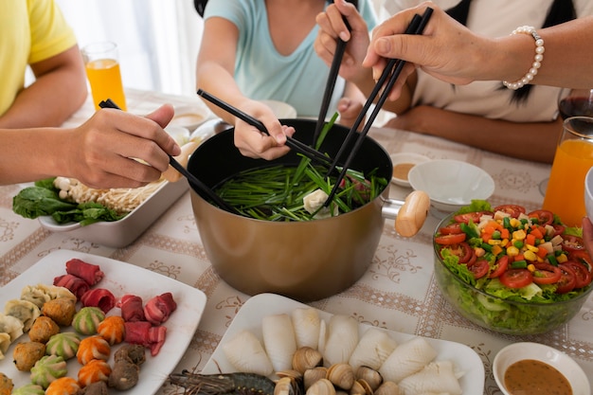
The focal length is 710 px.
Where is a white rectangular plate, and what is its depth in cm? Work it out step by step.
Pixel: (289, 305)
Edges: (232, 322), (482, 365)
Size in pixels = √((482 − 232)² + (365 − 322)²) = 254 px
Actual size ≈ 27.2 cm
Depth = focal length × actual size ÷ size in pixels = 710 × 27.2 ÷ 254 = 76.0 cm
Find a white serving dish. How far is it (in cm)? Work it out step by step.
Pixel: (127, 224)
Edges: (47, 229), (188, 189)
Size in pixels = √((188 − 47)² + (229 − 189)²) = 147 px
Actual size ≈ 18.8 cm
Depth = focal length × actual size ÷ size in pixels = 710 × 18.8 ÷ 147 = 90.8 cm
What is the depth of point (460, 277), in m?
0.788
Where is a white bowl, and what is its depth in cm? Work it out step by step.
Pixel: (451, 183)
Edges: (408, 177), (494, 188)
Size in pixels = √((494 − 408)² + (188 − 177)²) = 87 px
Actual size ≈ 12.4 cm
Depth = focal length × actual size ÷ size in pixels = 710 × 12.4 ÷ 87 = 101.2 cm
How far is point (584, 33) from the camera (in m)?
0.874
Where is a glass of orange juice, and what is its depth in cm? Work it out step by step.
Pixel: (104, 73)
Edges: (96, 43), (122, 109)
Size in pixels = √((122 − 96)² + (109 − 43)²) = 71 px
Actual size ≈ 12.4 cm
Depth = focal length × actual size ÷ size in pixels = 710 × 12.4 ÷ 71 = 124.0 cm
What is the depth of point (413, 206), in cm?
76.5
